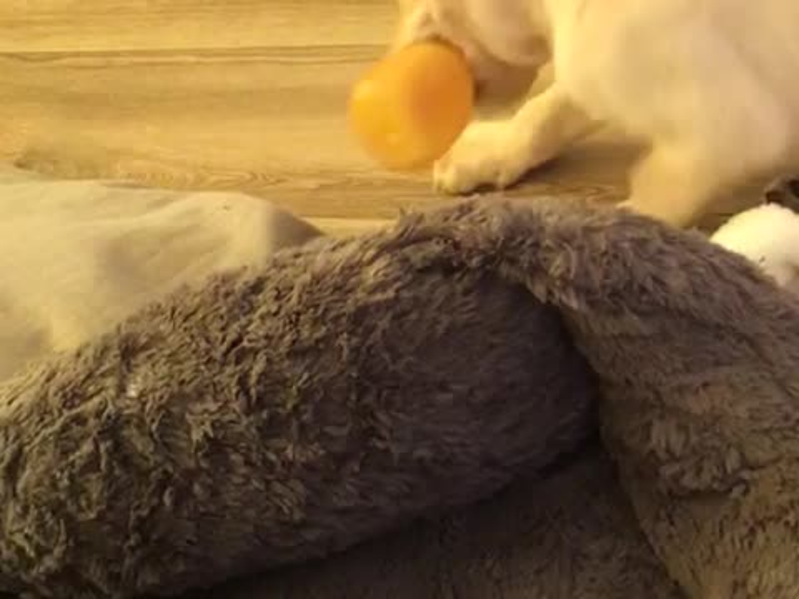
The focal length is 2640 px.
The width of the orange toy @ (413, 105) is 0.08 metres.
In camera coordinates, the orange toy @ (413, 105) has a depth of 1.52 metres.
